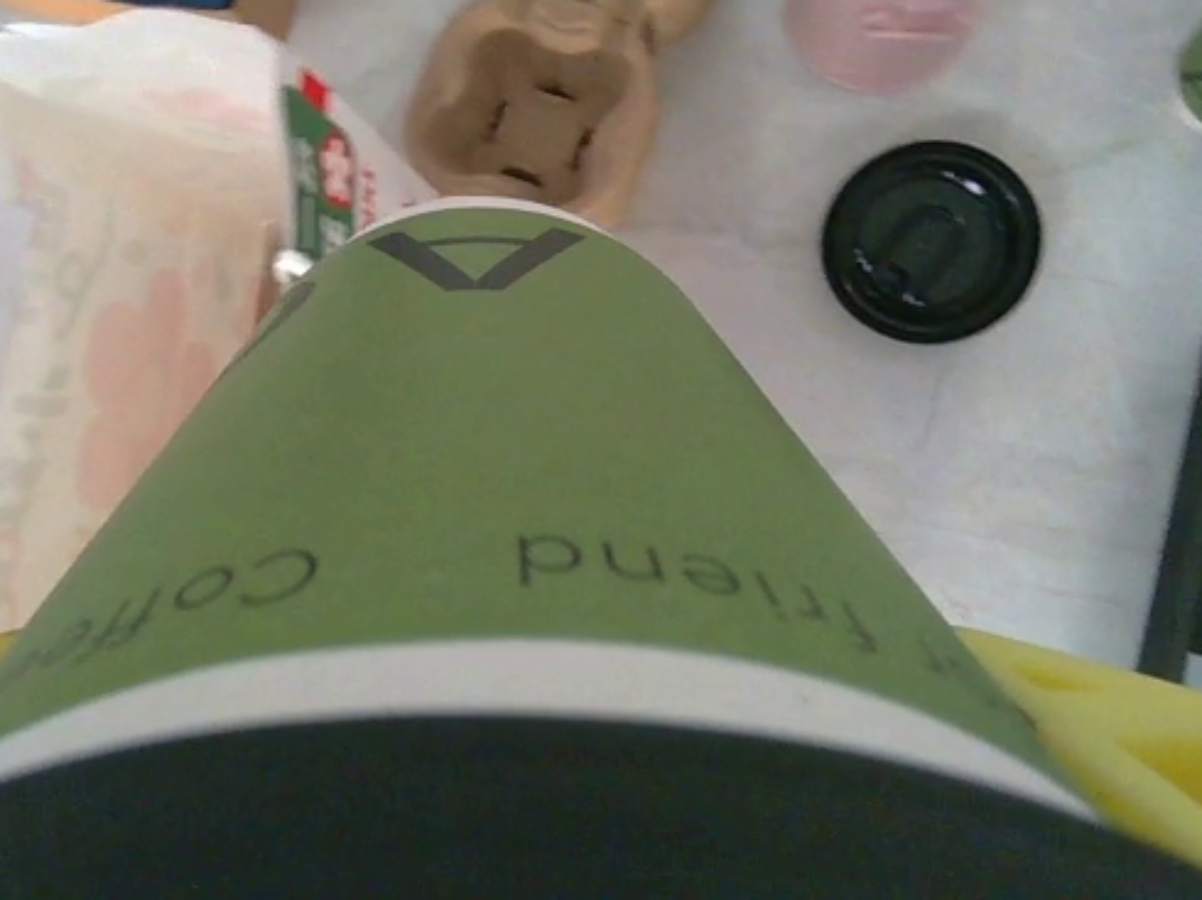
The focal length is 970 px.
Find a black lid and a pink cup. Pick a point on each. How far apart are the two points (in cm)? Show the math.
Black lid: pixel (933, 226), depth ≈ 43.8 cm
Pink cup: pixel (872, 30), depth ≈ 42.3 cm
Gap across the image ≈ 9.2 cm
Depth gap = 43.8 − 42.3 = 1.5 cm
Distance = √(gap across the image² + depth gap²) = √(9.2² + 1.5²) = 9.3 cm
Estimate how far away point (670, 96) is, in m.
0.51
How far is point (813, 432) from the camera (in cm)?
46.1
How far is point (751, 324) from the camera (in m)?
0.48
